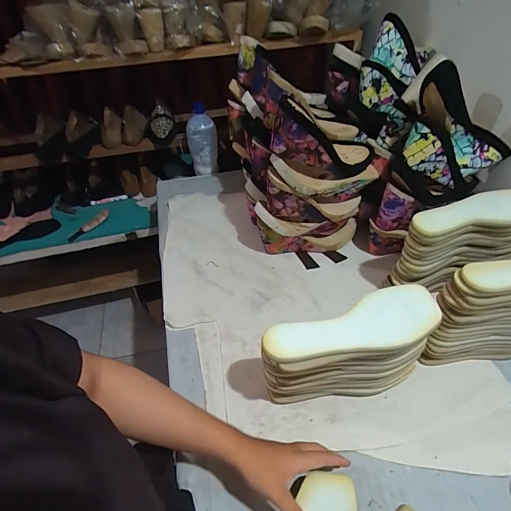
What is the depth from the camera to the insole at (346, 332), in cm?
43.3
